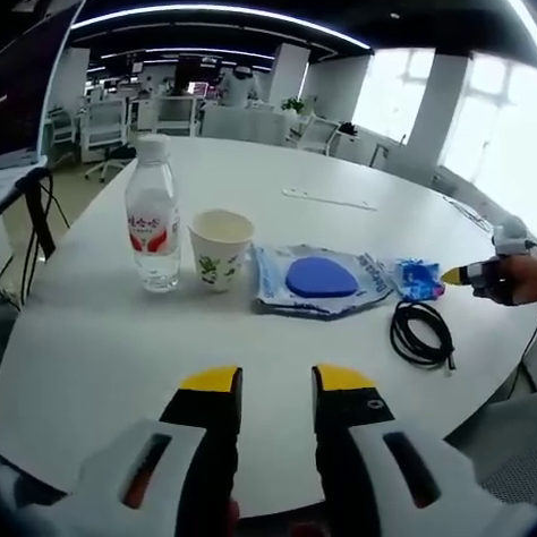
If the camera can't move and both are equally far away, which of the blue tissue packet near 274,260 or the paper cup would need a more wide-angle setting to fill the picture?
the blue tissue packet
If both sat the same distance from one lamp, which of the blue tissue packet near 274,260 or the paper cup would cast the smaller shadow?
the paper cup
